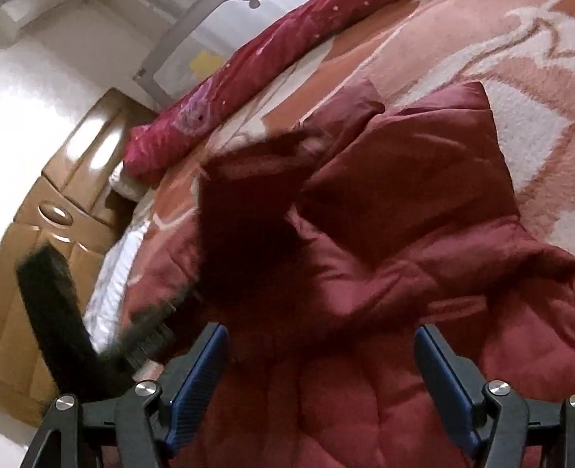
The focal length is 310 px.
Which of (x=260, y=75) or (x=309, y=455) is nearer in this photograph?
(x=309, y=455)

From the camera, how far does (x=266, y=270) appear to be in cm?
26.5

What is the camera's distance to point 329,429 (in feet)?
0.571

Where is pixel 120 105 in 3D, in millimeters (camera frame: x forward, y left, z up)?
(1502, 994, 749)

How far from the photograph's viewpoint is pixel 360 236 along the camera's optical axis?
241 millimetres

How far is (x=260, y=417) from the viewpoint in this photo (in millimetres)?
219

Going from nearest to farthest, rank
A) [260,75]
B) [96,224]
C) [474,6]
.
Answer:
[474,6]
[260,75]
[96,224]

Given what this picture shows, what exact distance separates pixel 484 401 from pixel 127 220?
4.916ft

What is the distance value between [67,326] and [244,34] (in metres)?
1.552

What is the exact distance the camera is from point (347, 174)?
0.836 feet

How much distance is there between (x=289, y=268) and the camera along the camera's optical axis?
0.259 metres

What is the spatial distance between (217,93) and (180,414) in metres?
1.024

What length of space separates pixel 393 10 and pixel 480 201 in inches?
25.49

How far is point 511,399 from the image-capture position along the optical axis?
0.188 feet

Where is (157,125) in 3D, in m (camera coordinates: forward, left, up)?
(1.152, 0.554, 0.453)

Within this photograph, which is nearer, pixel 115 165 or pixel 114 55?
pixel 115 165

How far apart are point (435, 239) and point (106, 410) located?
19.9 cm

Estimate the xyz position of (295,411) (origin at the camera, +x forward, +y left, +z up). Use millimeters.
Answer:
(200, -4, -131)

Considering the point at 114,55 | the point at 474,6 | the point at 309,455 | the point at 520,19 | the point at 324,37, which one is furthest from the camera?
the point at 114,55

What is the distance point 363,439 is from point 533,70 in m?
0.385

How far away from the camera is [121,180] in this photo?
124.7 cm

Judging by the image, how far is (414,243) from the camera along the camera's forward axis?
19.8 cm

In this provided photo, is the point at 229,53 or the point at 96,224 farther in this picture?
the point at 229,53
